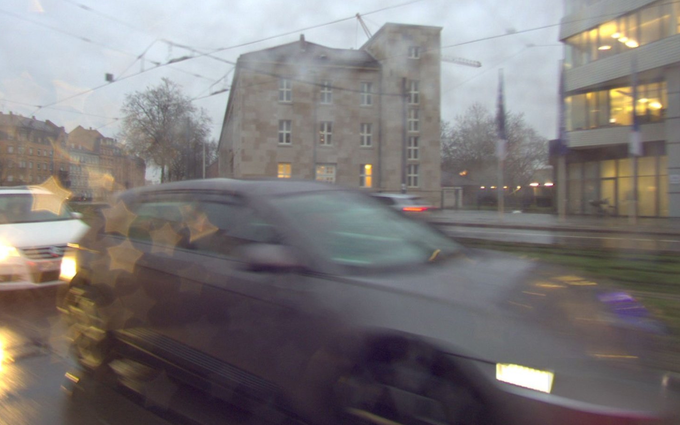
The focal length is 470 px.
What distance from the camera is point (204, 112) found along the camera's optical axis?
6432 cm

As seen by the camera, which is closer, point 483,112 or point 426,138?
point 426,138

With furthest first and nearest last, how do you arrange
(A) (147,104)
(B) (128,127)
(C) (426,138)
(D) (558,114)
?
(A) (147,104), (B) (128,127), (C) (426,138), (D) (558,114)

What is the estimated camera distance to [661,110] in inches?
1183

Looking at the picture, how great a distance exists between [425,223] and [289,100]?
4086 cm

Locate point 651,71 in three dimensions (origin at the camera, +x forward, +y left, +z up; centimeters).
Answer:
(2857, -1780, 790)

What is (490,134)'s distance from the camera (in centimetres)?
6952

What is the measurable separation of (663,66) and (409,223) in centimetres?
3024

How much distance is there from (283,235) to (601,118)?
34.1 m

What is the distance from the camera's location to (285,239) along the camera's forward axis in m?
3.91

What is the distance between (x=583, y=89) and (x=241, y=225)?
34.5m

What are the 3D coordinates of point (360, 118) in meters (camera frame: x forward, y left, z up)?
(40.70, -1.74, 7.97)

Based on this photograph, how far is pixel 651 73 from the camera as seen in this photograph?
95.3 ft

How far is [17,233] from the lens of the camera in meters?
6.33

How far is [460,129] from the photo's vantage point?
66.3 metres

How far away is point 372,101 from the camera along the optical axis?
1613 inches

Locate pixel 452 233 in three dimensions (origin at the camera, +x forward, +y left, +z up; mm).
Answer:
(3229, -739, -131)

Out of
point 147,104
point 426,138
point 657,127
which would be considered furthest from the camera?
point 147,104

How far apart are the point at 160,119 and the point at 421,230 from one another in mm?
66647

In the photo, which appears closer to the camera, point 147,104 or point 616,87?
point 616,87

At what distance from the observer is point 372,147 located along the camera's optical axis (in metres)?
41.0

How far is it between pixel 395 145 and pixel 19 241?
117ft
